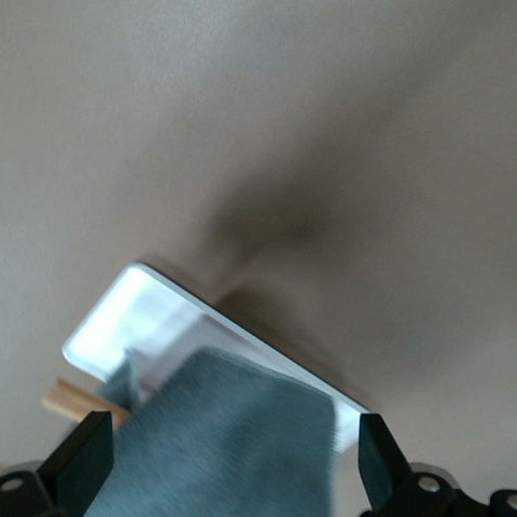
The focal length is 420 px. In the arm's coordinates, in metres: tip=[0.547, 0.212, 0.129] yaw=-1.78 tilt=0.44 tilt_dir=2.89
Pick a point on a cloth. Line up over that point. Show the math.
Cloth: pixel (233, 438)
Where the gripper would land: (251, 254)
Offset right in the image ≈ -0.008 m
Offset up in the image ≈ -0.059 m
Image right, in the arm's axes = (cos(yaw), sin(yaw)) = (cos(-1.78), sin(-1.78)) = (-0.208, -0.978)
Image up, in the arm's axes = (-sin(yaw), cos(yaw)) = (0.978, -0.208)
Move = offset right × image right + offset up × image up = -0.008 × (-0.208, -0.978) + (-0.059) × (0.978, -0.208) = (-0.056, 0.020) m
Target = tip + move = (0.547, 0.212) + (-0.056, 0.020) = (0.491, 0.232) m
Length of the move = √((-0.056)² + 0.020²) = 0.059 m
Lined up to begin with (within 0.02 m)? 0.059 ≥ 0.02, so no
